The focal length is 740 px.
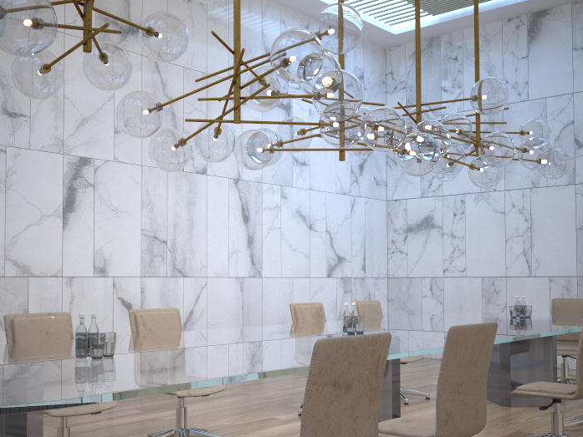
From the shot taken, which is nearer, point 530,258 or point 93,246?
point 93,246

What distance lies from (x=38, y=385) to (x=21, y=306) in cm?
479

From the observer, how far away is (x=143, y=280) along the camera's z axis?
26.9ft

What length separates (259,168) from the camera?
5.12 m

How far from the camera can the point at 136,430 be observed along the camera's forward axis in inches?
232

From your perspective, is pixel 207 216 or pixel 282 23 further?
pixel 282 23

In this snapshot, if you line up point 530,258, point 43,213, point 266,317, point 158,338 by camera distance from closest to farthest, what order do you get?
point 158,338, point 43,213, point 266,317, point 530,258

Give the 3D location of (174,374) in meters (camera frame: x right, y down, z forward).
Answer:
(-0.46, 0.62, 2.89)

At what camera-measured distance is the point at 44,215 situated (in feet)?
24.0

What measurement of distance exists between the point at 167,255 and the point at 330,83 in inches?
192

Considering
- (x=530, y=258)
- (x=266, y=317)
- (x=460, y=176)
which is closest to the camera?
(x=266, y=317)

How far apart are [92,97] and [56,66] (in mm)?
3863

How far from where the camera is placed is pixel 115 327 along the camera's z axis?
25.8 ft

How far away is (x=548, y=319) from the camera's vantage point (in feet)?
22.8

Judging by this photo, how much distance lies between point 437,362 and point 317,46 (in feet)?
26.0

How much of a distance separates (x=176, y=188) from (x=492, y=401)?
419 centimetres

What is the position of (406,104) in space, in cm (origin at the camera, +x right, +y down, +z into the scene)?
(183, -183, 1199)

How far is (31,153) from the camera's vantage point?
23.8ft

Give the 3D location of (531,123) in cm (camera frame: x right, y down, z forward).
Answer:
(224, -89, 704)

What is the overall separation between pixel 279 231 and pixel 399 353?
6344mm

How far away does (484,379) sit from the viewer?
3.77m

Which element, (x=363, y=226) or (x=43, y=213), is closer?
(x=43, y=213)

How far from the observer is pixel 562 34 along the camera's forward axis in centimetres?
1044
